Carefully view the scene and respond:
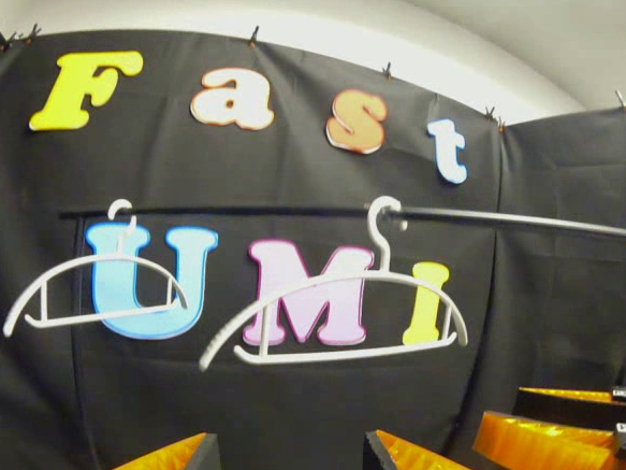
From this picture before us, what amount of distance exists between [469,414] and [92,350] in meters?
1.21

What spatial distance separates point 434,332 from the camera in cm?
98.8

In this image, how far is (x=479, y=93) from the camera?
4.923 ft

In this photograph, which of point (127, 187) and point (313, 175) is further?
point (313, 175)

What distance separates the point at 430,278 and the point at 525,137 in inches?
32.75

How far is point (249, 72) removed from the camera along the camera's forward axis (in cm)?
94.9

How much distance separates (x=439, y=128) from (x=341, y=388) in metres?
1.05

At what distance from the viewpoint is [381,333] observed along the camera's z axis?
937 mm

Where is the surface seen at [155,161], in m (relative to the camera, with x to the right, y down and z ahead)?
(-0.399, -0.225, 0.801)

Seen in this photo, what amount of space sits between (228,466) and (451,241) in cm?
104.5

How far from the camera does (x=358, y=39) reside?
4.480ft

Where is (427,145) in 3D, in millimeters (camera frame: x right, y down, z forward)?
(404, -366, 1133)

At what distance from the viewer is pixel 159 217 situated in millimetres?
800

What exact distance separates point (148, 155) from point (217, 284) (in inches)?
16.67

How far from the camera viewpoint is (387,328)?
0.95 meters

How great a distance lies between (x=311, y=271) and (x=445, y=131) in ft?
2.56

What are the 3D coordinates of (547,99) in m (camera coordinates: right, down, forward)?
(1.579, -1.108, 1.759)

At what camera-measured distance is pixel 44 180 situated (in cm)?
68.2

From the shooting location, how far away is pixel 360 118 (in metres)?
1.05

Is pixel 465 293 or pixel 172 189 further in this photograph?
pixel 465 293
